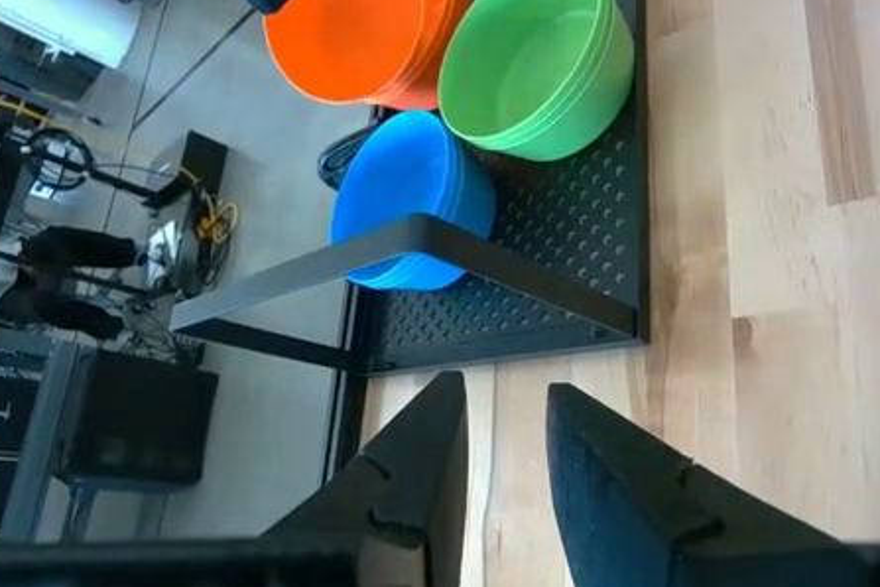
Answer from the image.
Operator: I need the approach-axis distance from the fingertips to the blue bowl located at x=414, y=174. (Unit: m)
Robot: 0.368 metres
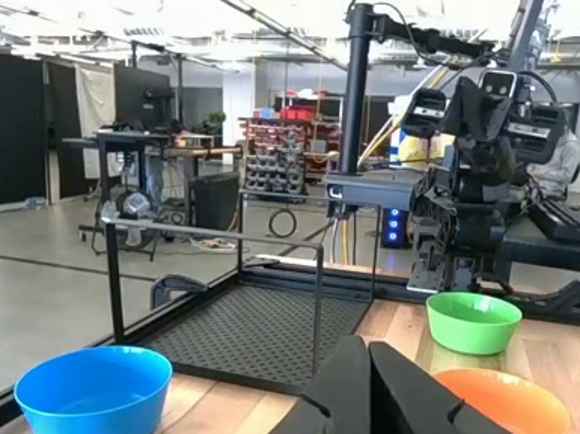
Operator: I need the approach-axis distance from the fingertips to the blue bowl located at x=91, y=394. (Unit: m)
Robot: 0.260 metres
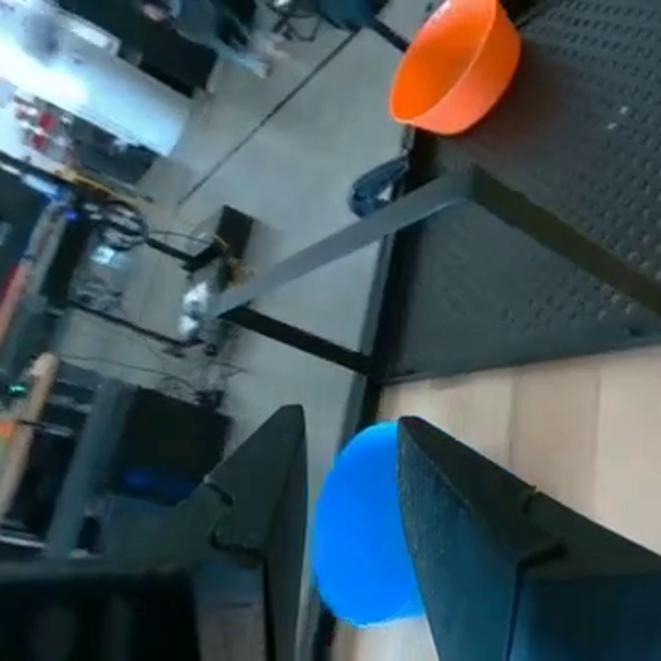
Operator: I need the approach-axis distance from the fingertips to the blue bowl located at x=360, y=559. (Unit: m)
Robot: 0.223 metres
